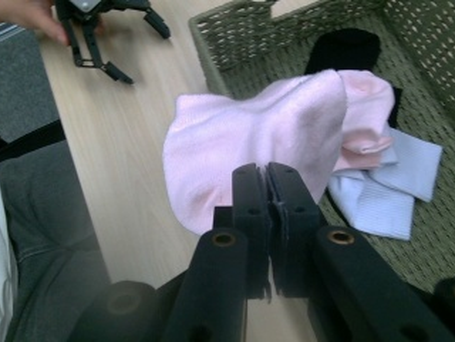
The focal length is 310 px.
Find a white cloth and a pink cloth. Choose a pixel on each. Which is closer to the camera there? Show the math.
White cloth: at (373, 194), depth ≈ 34.3 cm
Pink cloth: at (280, 127), depth ≈ 13.0 cm
Depths: 13.0 < 34.3
Closer: pink cloth
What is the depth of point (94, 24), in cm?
38.0
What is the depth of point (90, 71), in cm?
43.4
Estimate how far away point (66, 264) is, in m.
0.480
